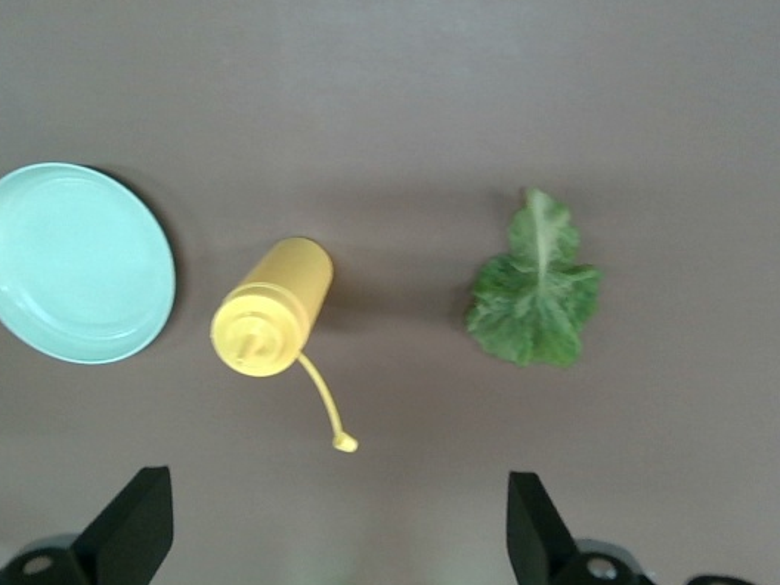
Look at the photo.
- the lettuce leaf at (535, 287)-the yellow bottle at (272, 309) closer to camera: the yellow bottle
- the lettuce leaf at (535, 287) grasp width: 108 mm
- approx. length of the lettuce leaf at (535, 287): 156 mm
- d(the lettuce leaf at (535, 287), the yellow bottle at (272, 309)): 249 mm
